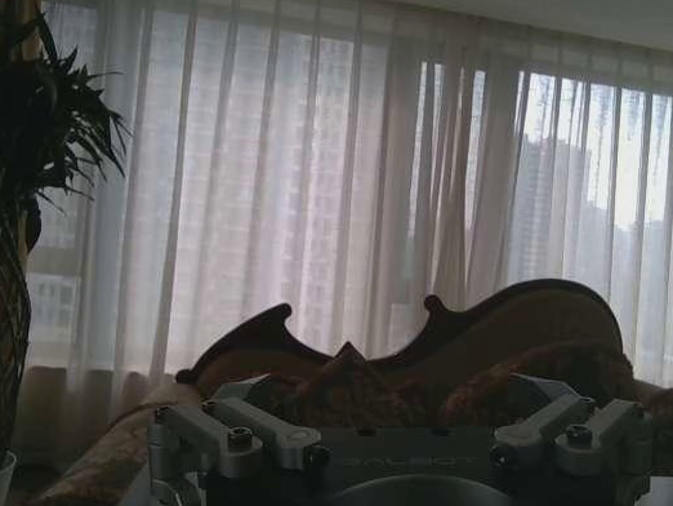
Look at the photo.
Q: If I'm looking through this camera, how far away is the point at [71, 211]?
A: It's roughly 2.30 meters from the lens.
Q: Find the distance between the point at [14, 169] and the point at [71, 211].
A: Just about 0.78 meters.
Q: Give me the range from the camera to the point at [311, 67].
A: I'd say 2.41 meters.
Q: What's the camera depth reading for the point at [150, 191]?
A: Looks like 2.32 meters.
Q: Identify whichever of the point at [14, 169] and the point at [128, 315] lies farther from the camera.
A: It's the point at [128, 315].
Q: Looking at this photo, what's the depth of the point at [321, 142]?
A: Maybe 2.41 meters.
